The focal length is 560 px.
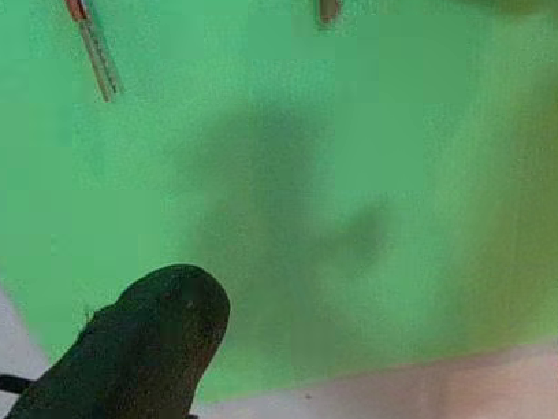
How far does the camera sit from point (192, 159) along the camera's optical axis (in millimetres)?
282

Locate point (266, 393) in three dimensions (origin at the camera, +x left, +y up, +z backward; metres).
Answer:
(0.009, -0.131, -0.390)

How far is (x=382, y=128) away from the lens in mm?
278

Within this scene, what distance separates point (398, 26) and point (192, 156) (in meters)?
0.12

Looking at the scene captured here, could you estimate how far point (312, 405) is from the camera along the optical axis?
0.41 metres

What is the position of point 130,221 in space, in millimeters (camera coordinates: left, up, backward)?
(76, -7, -300)

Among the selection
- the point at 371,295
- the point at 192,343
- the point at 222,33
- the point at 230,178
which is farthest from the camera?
the point at 371,295

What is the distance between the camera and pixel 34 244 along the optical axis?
0.999ft

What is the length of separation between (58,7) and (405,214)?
0.19 metres

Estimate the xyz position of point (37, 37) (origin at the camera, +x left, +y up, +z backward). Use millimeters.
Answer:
(99, 70, -248)

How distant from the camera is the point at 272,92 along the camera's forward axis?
26.5 centimetres

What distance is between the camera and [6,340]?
0.34 meters

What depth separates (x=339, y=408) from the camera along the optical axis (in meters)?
0.41

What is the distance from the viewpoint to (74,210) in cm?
29.4

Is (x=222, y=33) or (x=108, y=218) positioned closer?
(x=222, y=33)

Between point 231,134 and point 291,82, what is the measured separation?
0.04 meters

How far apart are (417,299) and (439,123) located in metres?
0.12

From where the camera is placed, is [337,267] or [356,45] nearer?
[356,45]

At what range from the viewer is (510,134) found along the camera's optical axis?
0.28 m

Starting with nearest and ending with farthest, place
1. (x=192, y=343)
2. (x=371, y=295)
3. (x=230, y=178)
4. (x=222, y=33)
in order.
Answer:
1. (x=192, y=343)
2. (x=222, y=33)
3. (x=230, y=178)
4. (x=371, y=295)

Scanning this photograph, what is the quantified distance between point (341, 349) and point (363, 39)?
204 mm

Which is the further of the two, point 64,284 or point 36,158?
point 64,284

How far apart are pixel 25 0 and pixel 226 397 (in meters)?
0.27
